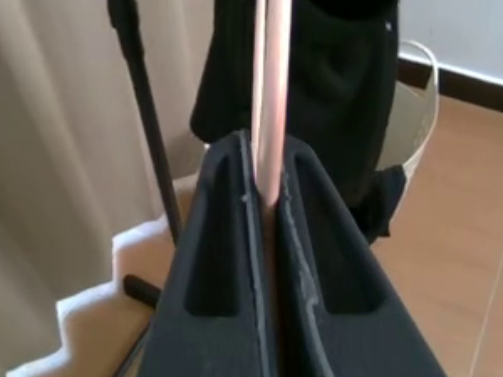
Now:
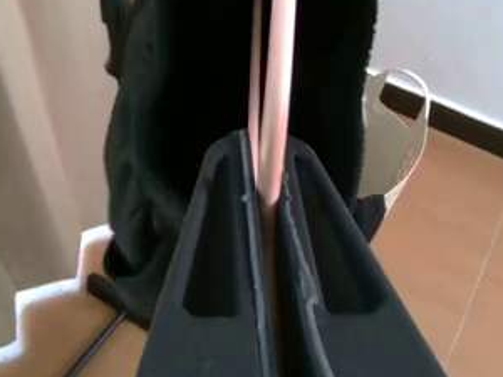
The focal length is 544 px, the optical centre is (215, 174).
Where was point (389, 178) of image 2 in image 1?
[406, 148]
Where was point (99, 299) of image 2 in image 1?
[139, 300]
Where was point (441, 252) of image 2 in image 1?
[467, 216]
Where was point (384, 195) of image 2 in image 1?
[403, 165]
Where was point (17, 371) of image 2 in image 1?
out of view
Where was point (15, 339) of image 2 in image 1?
[61, 346]
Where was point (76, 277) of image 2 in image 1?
[112, 281]
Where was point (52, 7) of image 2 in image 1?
[59, 20]
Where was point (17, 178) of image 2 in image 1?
[44, 189]
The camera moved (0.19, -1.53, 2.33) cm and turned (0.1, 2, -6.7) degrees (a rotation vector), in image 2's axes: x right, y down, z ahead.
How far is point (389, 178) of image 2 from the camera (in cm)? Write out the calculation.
Same point in image 1: (406, 148)
Lens distortion: small
With the camera's turn undone = (406, 148) rotated by (-0.1, -2, 6.7) degrees = (387, 170)
Shift in y = 170 − 178 = -8 px, too small to triangulate
Depth ≈ 107.9 cm
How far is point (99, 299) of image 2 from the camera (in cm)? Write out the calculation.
Same point in image 1: (139, 300)
Lens distortion: small
With the camera's turn undone = (139, 300) rotated by (-0.1, -2, 6.7) degrees = (105, 291)
Shift in y = 291 − 299 = -8 px, too small to triangulate
Depth ≈ 121.5 cm
